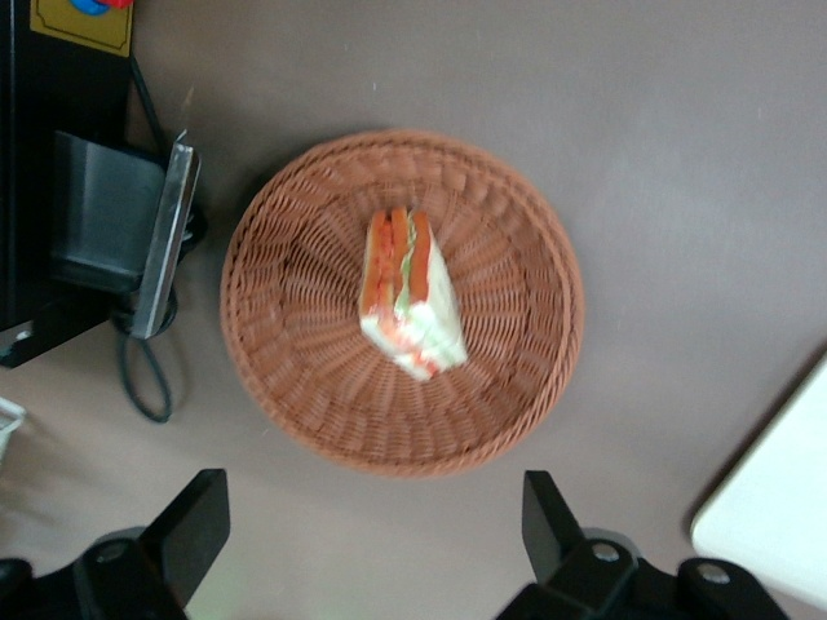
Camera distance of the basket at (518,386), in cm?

About 43.8 centimetres.

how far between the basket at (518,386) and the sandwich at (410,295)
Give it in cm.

About 16.8 centimetres.

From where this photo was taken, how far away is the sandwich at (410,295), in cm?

About 32.0 centimetres.

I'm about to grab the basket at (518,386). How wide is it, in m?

About 0.289 metres.

